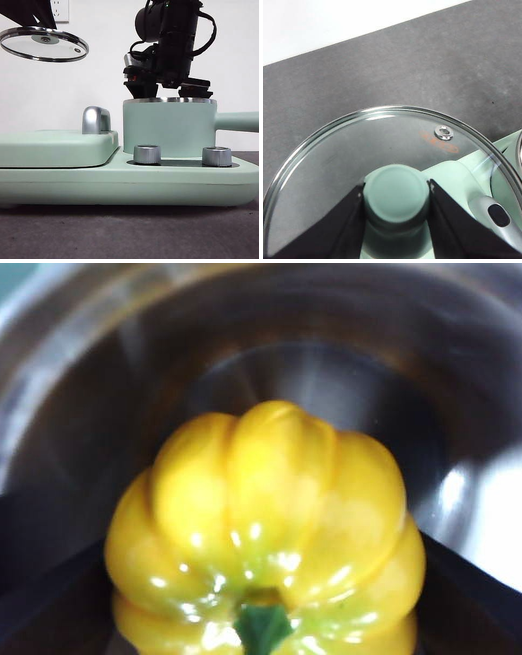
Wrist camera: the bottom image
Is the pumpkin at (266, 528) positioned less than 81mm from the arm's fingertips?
yes
